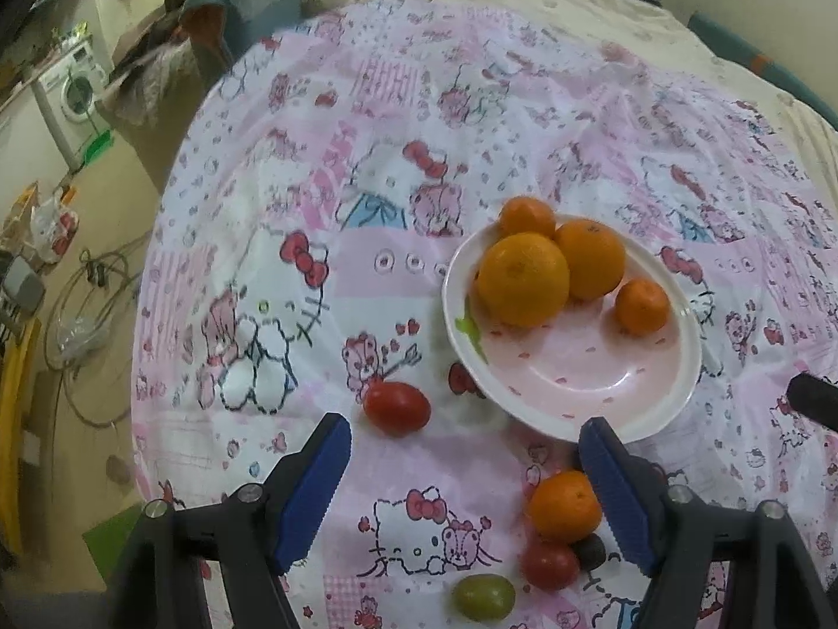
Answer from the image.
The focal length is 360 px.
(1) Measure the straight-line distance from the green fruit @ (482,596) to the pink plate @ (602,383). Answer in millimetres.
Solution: Around 161 mm.
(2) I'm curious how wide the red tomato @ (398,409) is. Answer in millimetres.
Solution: I'd estimate 39 mm.
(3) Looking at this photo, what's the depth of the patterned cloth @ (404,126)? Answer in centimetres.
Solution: Its depth is about 34.9 cm.
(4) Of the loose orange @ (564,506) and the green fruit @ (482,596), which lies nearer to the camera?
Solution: The green fruit sits closer.
